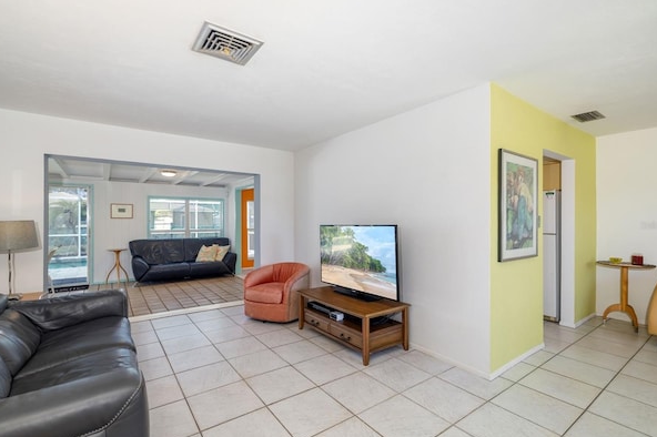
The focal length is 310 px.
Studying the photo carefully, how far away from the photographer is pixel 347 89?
9.13 ft

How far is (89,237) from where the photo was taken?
261 inches

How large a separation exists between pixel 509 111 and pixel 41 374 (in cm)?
394

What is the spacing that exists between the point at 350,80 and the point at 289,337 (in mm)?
2735

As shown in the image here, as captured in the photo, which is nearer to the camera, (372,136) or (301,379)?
(301,379)

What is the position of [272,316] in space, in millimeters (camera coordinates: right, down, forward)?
(-719, 1258, 3963)

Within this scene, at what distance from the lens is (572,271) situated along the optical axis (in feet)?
12.7

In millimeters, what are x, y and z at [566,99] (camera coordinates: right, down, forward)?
(2198, -1100, 2943)

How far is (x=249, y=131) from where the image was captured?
4061 mm

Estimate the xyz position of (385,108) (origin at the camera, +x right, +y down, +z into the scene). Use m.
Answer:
(0.58, -1.12, 3.22)

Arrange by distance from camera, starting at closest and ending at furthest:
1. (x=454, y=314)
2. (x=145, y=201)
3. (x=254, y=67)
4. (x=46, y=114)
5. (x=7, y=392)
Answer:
(x=7, y=392), (x=254, y=67), (x=454, y=314), (x=46, y=114), (x=145, y=201)

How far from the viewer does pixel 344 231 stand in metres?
3.57

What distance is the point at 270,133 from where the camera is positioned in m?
4.18

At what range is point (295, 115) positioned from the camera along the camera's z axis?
11.4ft

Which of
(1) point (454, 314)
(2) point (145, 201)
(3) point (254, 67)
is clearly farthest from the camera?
(2) point (145, 201)

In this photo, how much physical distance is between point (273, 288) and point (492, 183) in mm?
2778

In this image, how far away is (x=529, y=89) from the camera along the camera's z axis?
2750 mm

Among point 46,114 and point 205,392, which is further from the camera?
point 46,114

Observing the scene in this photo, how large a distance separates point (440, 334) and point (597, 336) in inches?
81.7

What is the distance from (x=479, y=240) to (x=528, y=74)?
1352 mm

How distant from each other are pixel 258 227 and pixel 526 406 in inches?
156

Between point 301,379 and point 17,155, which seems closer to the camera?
point 301,379

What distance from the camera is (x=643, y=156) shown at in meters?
3.93
